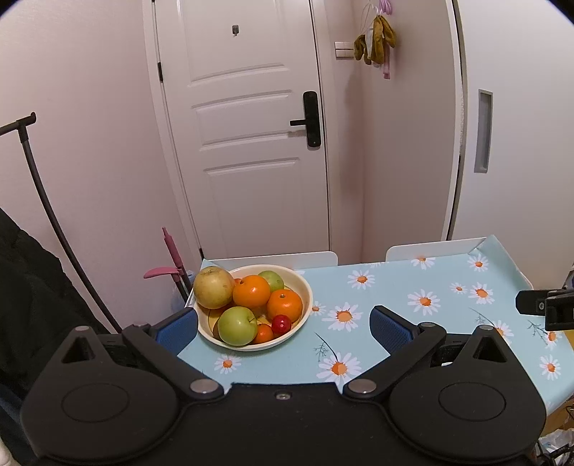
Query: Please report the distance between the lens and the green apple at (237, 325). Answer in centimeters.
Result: 33.7 cm
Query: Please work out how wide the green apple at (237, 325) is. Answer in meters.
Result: 0.053 m
